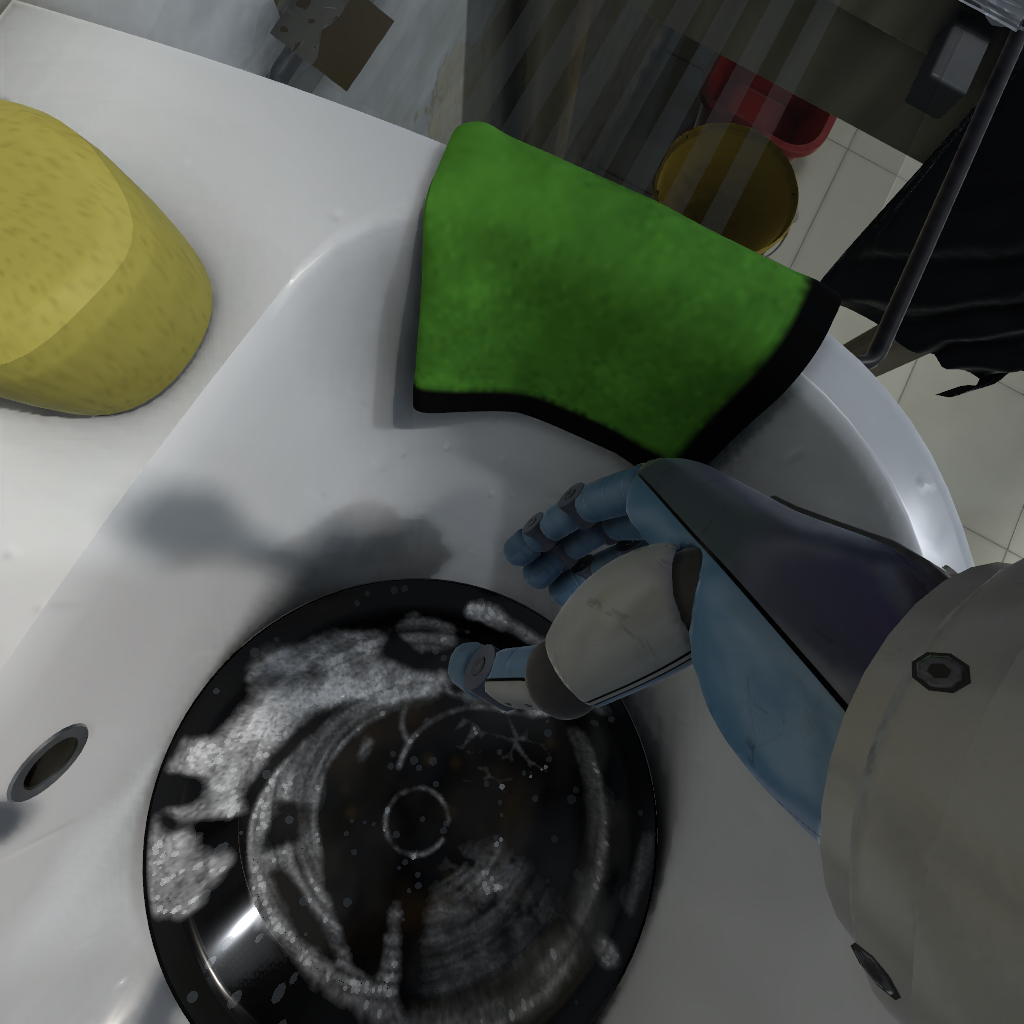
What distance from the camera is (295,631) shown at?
0.19m

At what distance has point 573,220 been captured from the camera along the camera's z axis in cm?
12.3

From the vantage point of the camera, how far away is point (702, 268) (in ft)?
0.40

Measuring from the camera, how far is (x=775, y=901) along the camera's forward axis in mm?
151

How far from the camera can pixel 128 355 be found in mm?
102

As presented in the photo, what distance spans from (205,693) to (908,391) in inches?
58.88

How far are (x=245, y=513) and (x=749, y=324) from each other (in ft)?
0.64

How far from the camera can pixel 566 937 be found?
194 mm

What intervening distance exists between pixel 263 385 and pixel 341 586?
13.3 cm

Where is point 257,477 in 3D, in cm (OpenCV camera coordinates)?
(-10.0, -1.4, 15.6)

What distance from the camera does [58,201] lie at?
90mm

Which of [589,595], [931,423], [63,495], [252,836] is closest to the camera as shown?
[589,595]

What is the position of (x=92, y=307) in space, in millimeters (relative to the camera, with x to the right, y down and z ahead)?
(-95, -47, 91)

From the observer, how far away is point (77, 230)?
0.09 m

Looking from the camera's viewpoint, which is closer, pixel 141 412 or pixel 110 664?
pixel 141 412

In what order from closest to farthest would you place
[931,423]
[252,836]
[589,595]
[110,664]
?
[589,595] < [110,664] < [252,836] < [931,423]

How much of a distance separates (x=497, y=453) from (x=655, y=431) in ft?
0.28

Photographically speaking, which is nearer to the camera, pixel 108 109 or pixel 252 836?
pixel 108 109

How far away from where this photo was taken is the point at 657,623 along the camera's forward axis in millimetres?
74

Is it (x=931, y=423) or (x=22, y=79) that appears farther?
(x=931, y=423)

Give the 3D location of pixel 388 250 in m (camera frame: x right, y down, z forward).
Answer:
(-0.042, -0.090, 0.137)

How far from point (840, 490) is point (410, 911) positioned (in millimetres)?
271

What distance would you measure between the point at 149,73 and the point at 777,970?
14.69 inches
